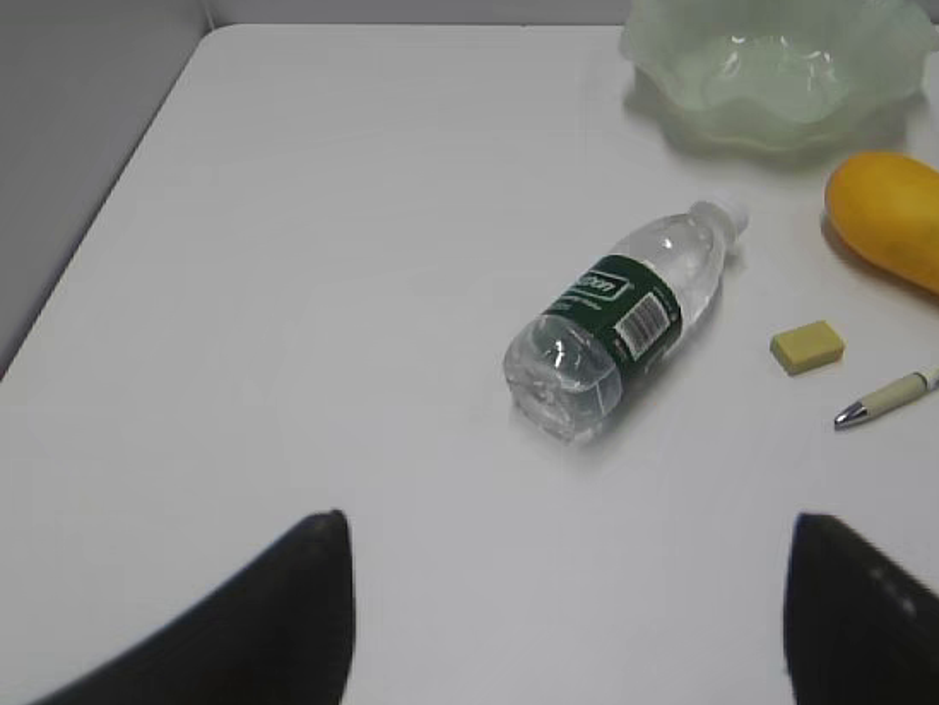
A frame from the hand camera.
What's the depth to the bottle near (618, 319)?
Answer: 39.8 centimetres or so.
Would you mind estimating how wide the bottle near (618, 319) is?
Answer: It measures about 5.9 centimetres.
